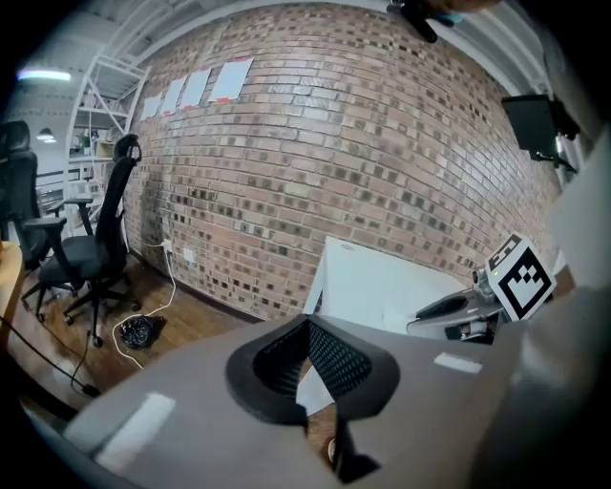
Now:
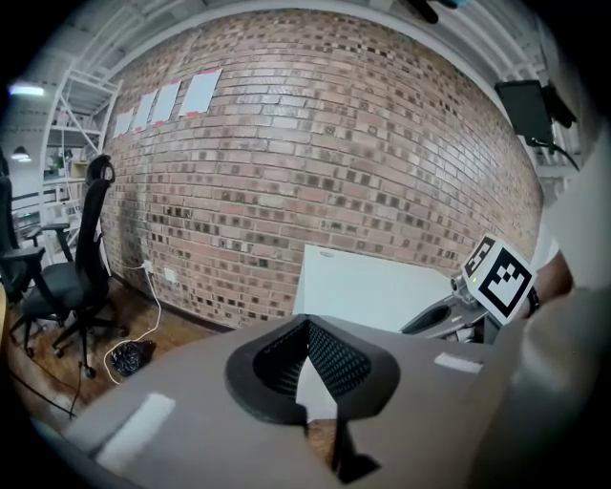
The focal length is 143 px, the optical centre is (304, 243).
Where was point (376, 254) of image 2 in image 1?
[396, 253]
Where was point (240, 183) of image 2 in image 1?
[267, 170]
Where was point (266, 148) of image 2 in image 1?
[296, 137]
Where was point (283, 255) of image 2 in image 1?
[303, 245]
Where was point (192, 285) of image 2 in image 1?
[209, 266]
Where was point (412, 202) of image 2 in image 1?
[437, 205]
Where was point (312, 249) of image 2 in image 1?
[333, 242]
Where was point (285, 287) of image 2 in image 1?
[302, 277]
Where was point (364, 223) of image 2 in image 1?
[387, 221]
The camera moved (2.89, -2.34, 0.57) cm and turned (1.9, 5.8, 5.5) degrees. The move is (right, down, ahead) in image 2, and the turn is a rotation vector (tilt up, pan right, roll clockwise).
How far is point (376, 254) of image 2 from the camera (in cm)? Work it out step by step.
Same point in image 1: (396, 253)
Lens distortion: too large to triangulate
Estimated depth: about 68.2 cm
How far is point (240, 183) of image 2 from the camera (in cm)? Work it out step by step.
Same point in image 1: (267, 170)
Lens distortion: small
Without the rotation = (267, 170) rotated by (-1.9, -5.8, -5.5) degrees = (245, 178)
Shift in x = 245 - 240 = 5 px, too small to triangulate
Estimated depth: about 60.1 cm
